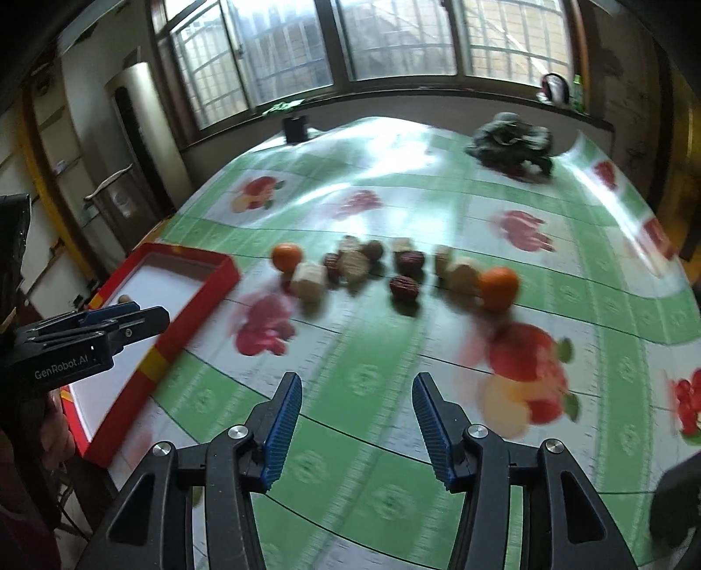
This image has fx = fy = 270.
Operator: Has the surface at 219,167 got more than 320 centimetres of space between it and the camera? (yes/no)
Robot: no
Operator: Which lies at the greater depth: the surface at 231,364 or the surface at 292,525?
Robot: the surface at 231,364
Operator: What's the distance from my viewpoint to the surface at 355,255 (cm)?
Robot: 23.6 centimetres
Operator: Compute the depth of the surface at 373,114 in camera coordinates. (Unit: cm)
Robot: 107.0 centimetres
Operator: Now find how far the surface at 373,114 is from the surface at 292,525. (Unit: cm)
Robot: 145.6 centimetres
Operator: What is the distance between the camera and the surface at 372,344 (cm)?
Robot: 19.3 centimetres
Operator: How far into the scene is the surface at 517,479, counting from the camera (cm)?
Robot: 6.1 centimetres
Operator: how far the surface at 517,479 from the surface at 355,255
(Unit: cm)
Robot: 20.9 centimetres
